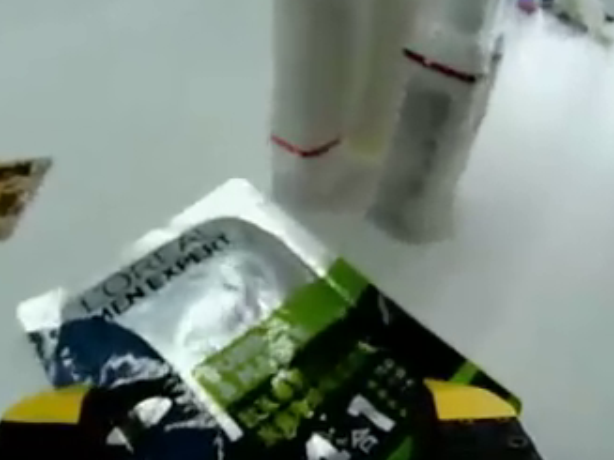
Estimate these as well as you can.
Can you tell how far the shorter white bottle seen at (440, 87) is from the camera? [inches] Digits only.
4.8
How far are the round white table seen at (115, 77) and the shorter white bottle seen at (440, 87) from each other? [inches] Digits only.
9.7
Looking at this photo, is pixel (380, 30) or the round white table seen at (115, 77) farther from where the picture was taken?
round white table seen at (115, 77)
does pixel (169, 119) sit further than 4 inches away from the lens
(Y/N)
Y.
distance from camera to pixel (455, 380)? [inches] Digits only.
5.1
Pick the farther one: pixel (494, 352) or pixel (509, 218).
pixel (509, 218)
